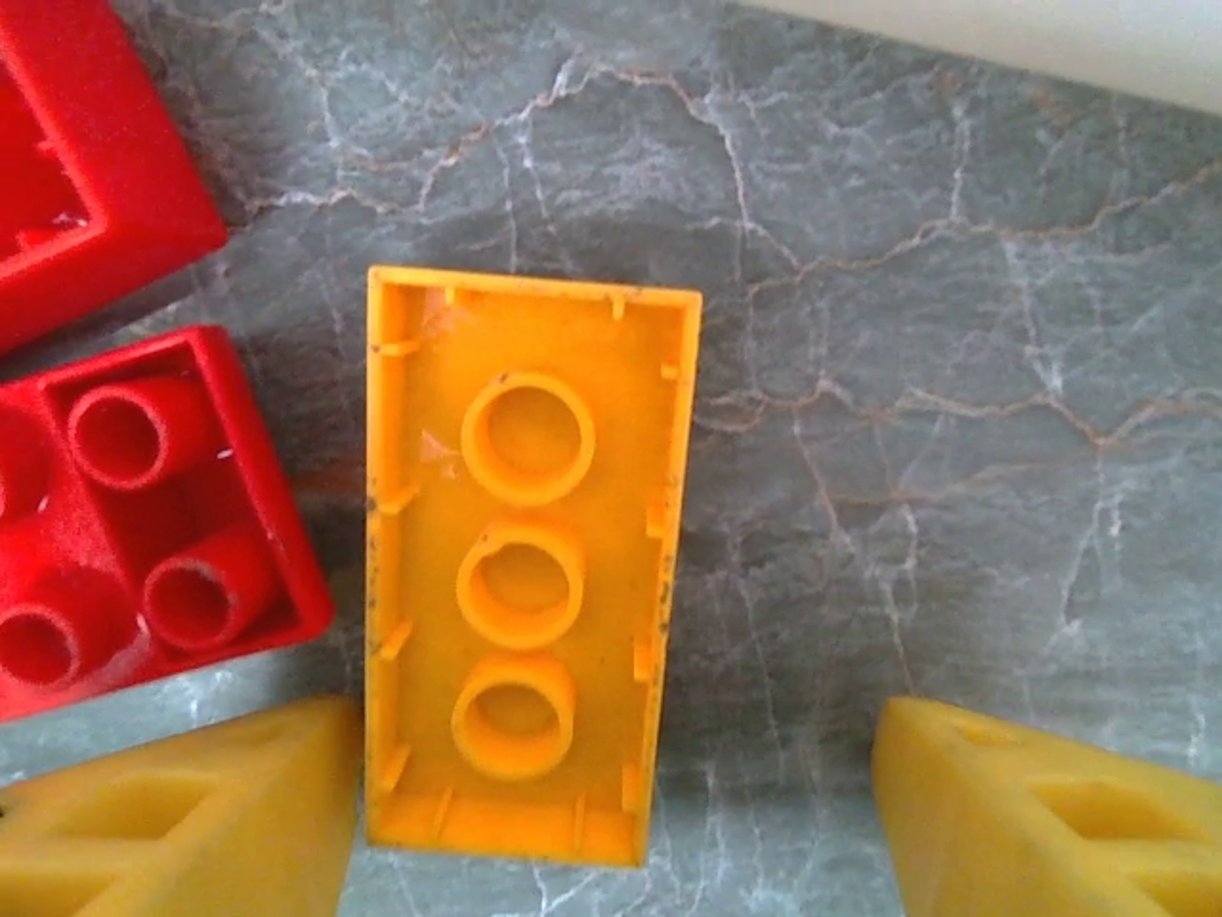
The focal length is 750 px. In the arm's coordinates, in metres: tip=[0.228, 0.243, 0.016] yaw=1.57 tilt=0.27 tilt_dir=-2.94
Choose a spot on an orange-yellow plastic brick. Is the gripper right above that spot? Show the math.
Orange-yellow plastic brick: at (520, 574)
Spot straight below the gripper: (621, 733)
Gap right in the picture: about -0.011 m
Gap up in the picture: about 0.024 m
Picture right, in the arm's axes = (cos(yaw), sin(yaw)) = (cos(1.57), sin(1.57)) = (0.001, 1.000)
Picture up, in the arm's axes = (-sin(yaw), cos(yaw)) = (-1.000, 0.001)
Move = gap right * picture right + gap up * picture up = -0.011 * (0.001, 1.000) + 0.024 * (-1.000, 0.001) = (-0.024, -0.011) m
Goal = tip + move = (0.228, 0.243) + (-0.024, -0.011) = (0.204, 0.232) m
Distance to move = sqrt((-0.024)^2 + (-0.011)^2) = 0.026 m
Lined up (within 0.02 m)? 0.026 >= 0.02, so no
